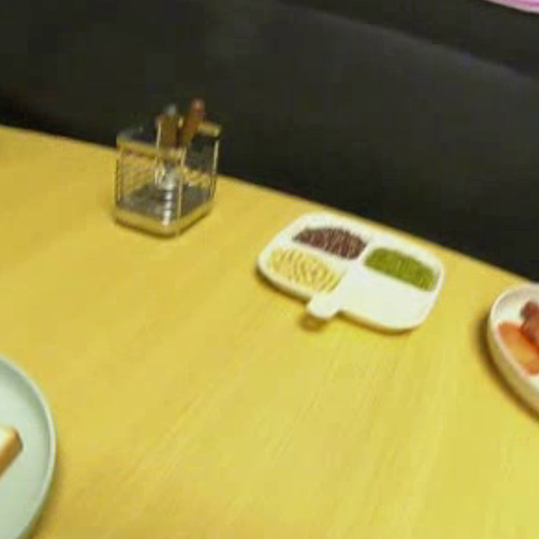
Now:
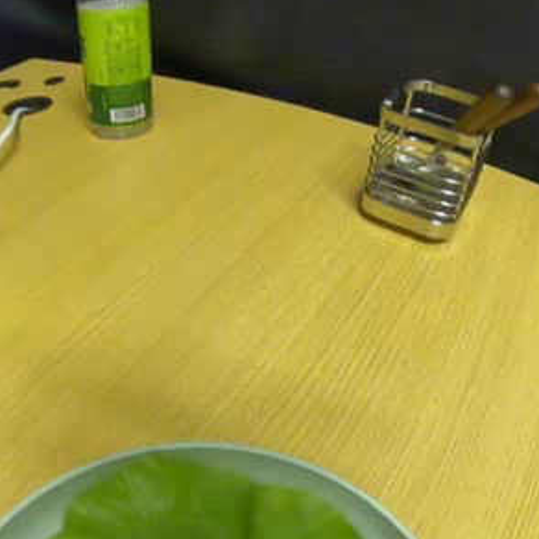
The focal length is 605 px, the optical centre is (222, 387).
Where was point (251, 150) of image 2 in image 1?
[55, 181]
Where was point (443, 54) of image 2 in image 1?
[216, 97]
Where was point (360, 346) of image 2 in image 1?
[73, 302]
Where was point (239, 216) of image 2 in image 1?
[23, 225]
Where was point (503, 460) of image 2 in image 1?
[157, 372]
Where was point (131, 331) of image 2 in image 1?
out of view
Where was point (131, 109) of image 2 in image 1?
out of view
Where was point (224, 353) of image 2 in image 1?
out of view
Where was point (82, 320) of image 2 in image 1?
out of view
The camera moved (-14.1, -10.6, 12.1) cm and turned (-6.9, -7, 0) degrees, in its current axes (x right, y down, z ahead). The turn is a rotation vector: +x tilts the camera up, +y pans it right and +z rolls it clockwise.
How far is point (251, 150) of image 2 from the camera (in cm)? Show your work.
In image 1: (55, 181)
Lens distortion: too large to triangulate
Depth ≈ 50.2 cm
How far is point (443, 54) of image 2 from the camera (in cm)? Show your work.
In image 1: (216, 97)
Lens distortion: too large to triangulate
Depth ≈ 46.2 cm
